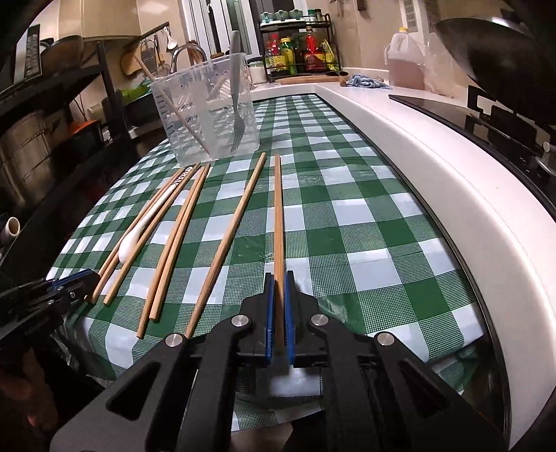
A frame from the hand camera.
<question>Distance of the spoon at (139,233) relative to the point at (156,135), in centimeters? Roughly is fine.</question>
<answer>Around 79 centimeters.</answer>
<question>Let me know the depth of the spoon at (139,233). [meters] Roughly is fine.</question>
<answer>Looks like 0.19 meters.</answer>
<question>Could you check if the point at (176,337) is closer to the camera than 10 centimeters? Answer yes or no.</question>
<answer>Yes.</answer>
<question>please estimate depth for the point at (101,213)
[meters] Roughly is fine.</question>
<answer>The point at (101,213) sits about 0.27 meters away.</answer>
